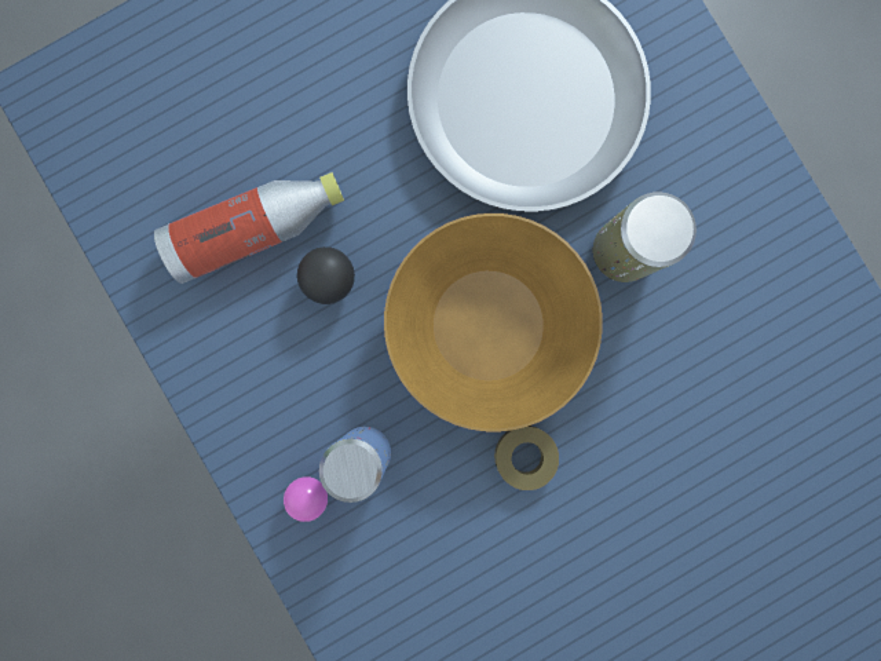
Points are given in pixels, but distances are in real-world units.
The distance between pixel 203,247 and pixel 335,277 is 129 mm.
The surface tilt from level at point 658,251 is 0°.
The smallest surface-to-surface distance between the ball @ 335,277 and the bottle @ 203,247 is 21 mm.
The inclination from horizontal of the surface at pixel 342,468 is 0°.
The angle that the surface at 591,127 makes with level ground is 0°.
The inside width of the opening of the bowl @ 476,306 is 200 mm.
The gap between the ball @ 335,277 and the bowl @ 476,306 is 47 mm.
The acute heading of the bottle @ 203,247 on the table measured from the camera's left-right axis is 23°.
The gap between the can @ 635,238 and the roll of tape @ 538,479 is 170 mm.
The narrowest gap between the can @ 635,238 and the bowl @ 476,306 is 25 mm.
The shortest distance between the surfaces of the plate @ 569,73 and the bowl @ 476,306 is 26 mm.
